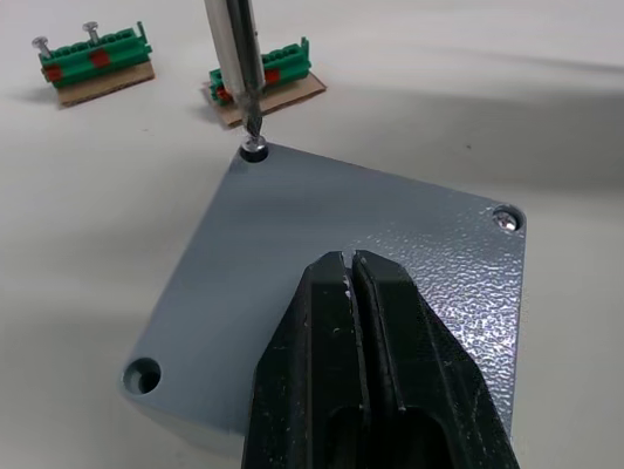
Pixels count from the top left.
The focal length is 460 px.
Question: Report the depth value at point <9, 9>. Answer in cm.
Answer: 21 centimetres.

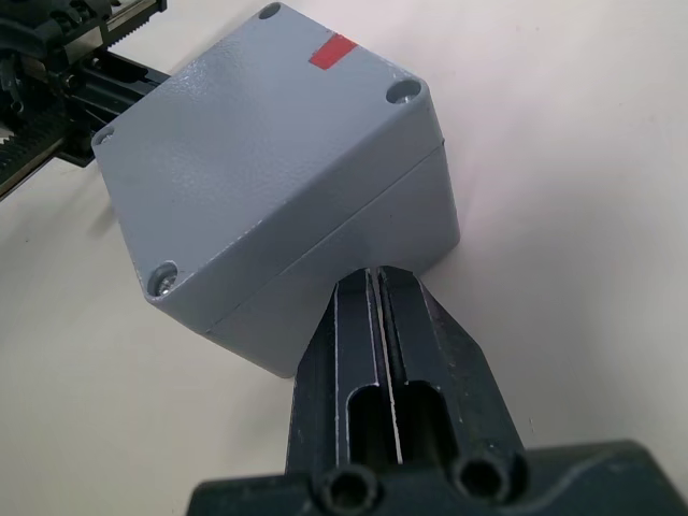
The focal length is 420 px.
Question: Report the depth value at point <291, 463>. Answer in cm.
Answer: 6 centimetres.

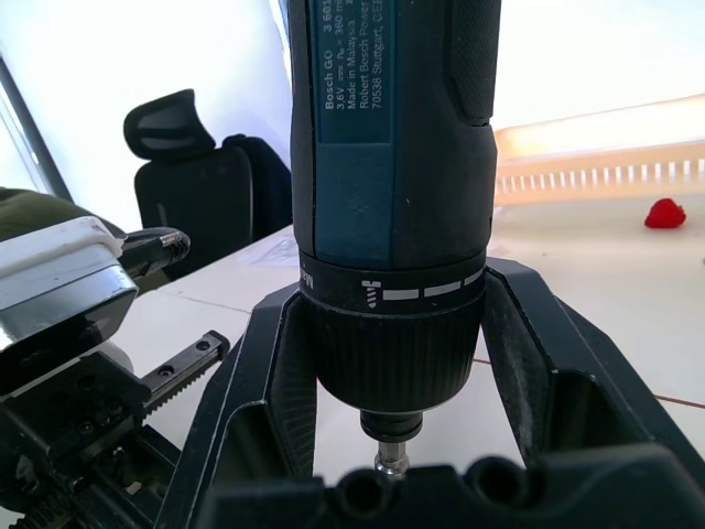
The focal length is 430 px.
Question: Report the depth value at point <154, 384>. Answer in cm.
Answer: 15 centimetres.

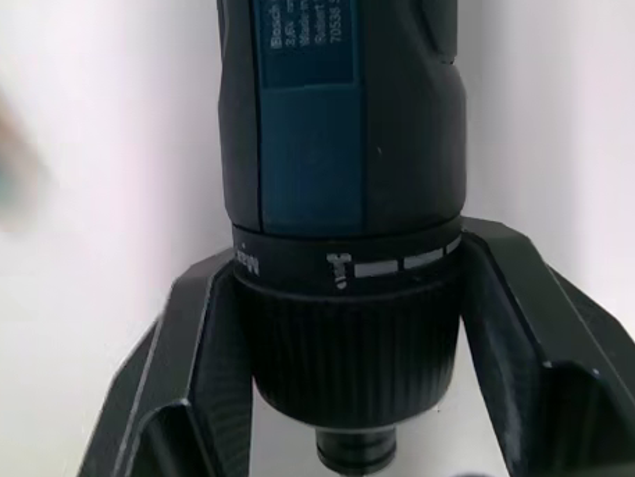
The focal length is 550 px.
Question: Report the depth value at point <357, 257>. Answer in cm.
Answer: 7 centimetres.

